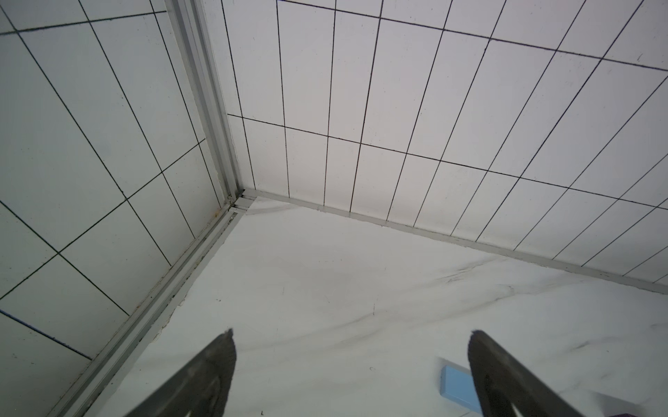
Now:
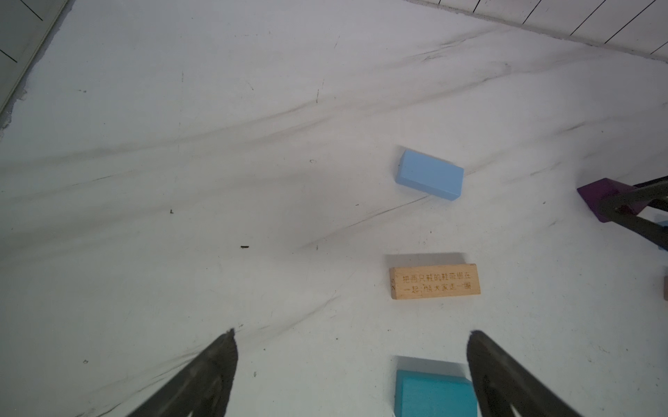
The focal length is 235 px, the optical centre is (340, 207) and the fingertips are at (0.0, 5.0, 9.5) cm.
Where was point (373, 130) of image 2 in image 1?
[417, 341]
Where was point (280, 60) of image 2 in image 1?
[347, 280]
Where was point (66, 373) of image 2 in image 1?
out of view
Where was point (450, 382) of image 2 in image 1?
out of view
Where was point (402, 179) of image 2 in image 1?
[446, 394]
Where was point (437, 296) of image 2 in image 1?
out of view
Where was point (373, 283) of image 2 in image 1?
out of view
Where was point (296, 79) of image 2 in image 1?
[358, 295]
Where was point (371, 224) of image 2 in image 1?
out of view
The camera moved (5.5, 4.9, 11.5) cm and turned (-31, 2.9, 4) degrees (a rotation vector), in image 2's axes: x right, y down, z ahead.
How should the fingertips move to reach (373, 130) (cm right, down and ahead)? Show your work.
Match in image 1: (417, 341)
Lens distortion: small, but non-square pixels can throw off triangulation
Depth by eye ≈ 24.0 cm
Right of the camera ≈ 3.4 cm
Down from the camera ≈ -7.5 cm
From the fingertips = (right, down, depth) − fingertips = (3.4, -7.5, 24.0) − (0.0, 5.0, 9.5) = (3.4, -12.5, 14.5) cm
Between the fingers? no
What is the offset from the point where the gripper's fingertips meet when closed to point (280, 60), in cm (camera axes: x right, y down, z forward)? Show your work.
Match in image 1: (347, 280)
Lens distortion: small, but non-square pixels can throw off triangulation
Depth by eye ≈ 24.7 cm
Right of the camera ≈ -6.4 cm
Down from the camera ≈ -14.6 cm
From the fingertips = (right, down, depth) − fingertips = (-6.4, -14.6, 24.7) − (0.0, 5.0, 9.5) = (-6.4, -19.6, 15.2) cm
Between the fingers? no
